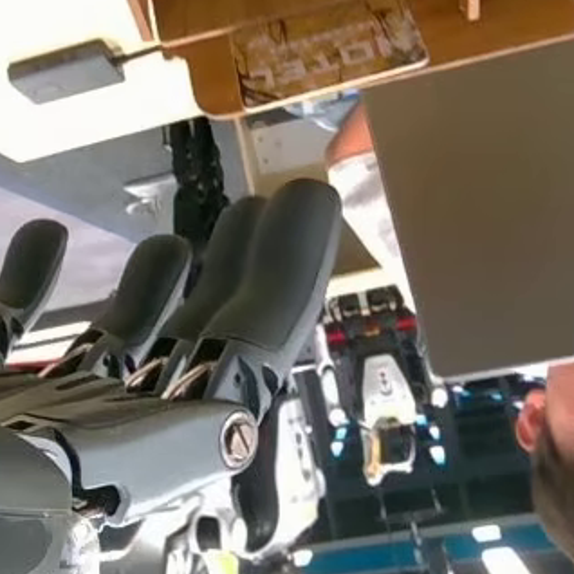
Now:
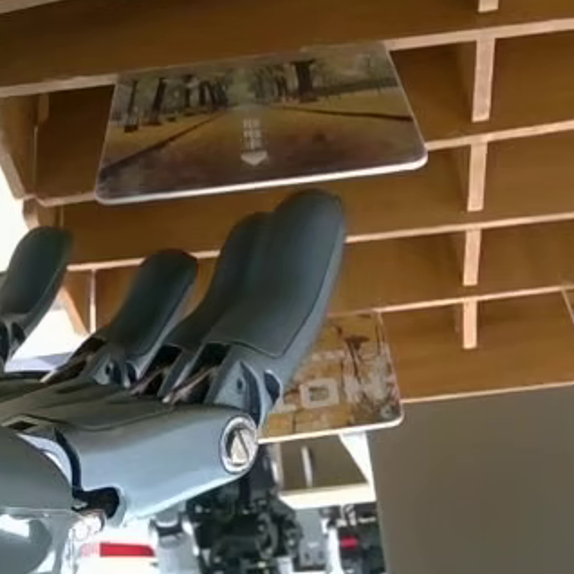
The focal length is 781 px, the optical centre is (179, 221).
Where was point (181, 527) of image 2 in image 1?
hidden
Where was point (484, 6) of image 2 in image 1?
out of view
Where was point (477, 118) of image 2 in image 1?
out of view
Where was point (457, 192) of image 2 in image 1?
out of view
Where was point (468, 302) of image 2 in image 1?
out of view
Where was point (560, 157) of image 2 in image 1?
out of view
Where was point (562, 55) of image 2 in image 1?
out of view
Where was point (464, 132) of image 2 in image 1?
out of view
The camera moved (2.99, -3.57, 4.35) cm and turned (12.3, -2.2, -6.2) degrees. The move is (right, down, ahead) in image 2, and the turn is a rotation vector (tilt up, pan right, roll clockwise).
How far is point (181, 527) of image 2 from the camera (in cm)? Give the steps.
Same point in image 1: hidden, so can't triangulate
Depth ≈ 190.7 cm
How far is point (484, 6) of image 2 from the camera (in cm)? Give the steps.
Same point in image 1: out of view, so can't triangulate
Depth ≈ 14.7 cm
